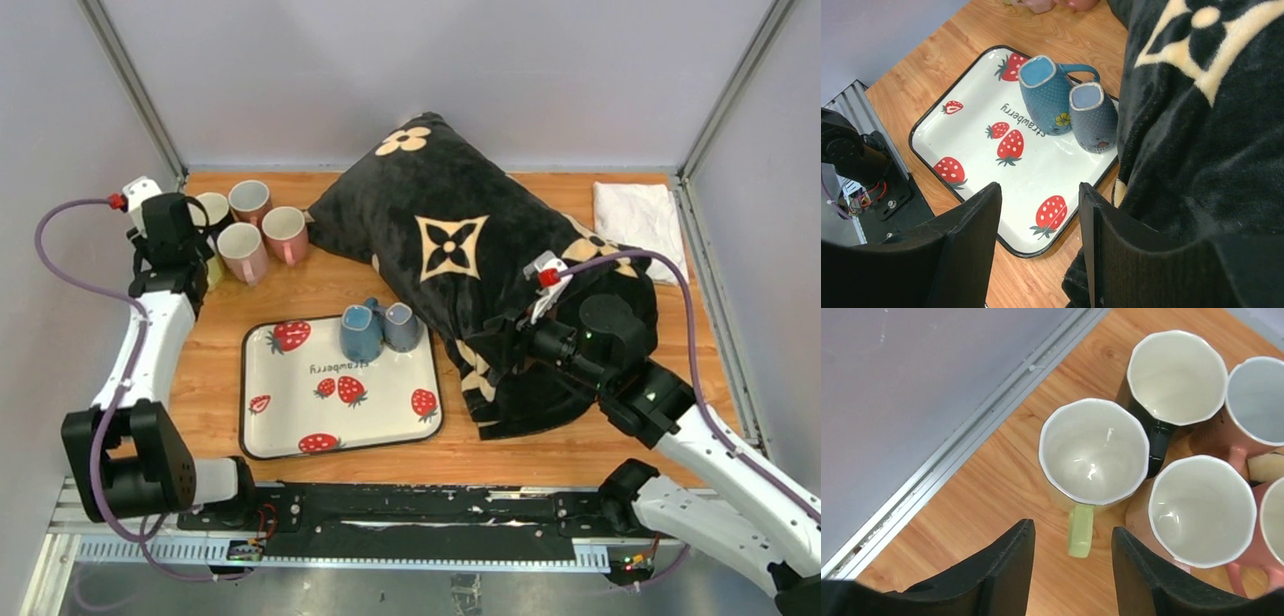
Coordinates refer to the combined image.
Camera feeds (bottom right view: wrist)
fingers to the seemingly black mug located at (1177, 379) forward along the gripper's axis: 17 cm.
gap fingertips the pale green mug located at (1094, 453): 12 cm.
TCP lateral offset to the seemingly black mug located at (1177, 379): Right by 9 cm.
